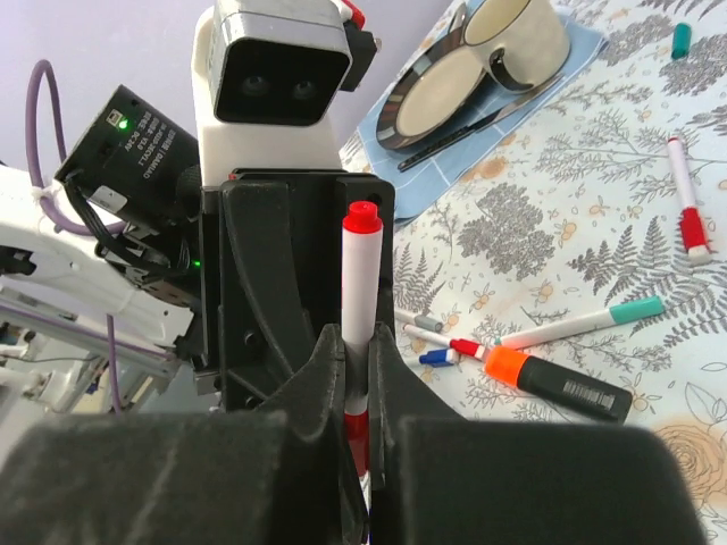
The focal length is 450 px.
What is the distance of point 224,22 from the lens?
0.429 feet

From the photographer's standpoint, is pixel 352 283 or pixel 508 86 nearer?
pixel 352 283

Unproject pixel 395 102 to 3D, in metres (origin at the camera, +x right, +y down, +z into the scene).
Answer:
(0.051, -0.280, 0.712)

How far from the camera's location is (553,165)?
0.428 meters

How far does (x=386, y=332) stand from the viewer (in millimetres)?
135

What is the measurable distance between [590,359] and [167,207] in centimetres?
29.0

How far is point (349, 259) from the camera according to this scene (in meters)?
0.112

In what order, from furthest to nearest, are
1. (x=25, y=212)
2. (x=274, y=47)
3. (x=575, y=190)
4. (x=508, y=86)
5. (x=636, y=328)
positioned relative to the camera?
(x=508, y=86)
(x=575, y=190)
(x=25, y=212)
(x=636, y=328)
(x=274, y=47)

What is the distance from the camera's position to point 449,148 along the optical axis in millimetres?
572

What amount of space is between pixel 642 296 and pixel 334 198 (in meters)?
0.251

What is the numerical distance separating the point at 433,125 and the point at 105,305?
1.543 ft

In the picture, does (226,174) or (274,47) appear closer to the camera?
(274,47)

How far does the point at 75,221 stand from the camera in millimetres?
321

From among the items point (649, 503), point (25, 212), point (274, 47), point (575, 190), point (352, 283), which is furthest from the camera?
point (575, 190)

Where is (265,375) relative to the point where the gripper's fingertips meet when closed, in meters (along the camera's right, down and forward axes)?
(-0.036, 0.018, 0.021)

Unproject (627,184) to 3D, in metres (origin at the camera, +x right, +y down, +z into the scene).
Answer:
(0.214, -0.076, 0.359)

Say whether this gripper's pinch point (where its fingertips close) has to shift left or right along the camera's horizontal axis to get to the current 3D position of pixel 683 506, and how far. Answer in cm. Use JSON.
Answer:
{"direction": "right", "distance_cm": 2.4}

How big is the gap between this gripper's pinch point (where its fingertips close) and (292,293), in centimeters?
2.7

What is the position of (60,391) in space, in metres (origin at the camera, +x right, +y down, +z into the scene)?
(-0.933, 0.350, 1.358)

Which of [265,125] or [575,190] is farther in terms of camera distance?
[575,190]

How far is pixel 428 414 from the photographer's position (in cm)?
7.8

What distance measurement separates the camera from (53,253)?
0.390 metres

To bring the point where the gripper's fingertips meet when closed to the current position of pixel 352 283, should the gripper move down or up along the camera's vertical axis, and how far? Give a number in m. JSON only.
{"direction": "up", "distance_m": 0.018}

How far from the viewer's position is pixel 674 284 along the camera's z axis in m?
0.297

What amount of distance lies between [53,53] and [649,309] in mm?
842

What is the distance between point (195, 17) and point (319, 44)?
71.7cm

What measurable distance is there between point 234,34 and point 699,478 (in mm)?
305
